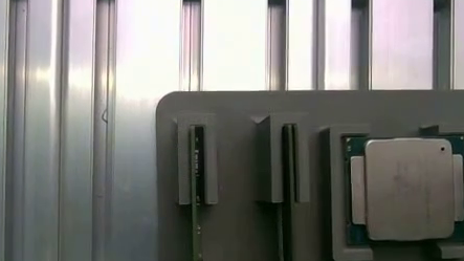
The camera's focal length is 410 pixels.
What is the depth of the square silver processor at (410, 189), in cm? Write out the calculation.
True size ~ 4.3 cm
Edges: (410, 138), (410, 240)
Apparent size = 240 - 138 = 102 px
Depth = focal length * true size / apparent size = 410 * 4.3 / 102 = 17.3 cm
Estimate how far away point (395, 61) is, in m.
0.192
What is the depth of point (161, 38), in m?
0.189
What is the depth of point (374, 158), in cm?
17.1
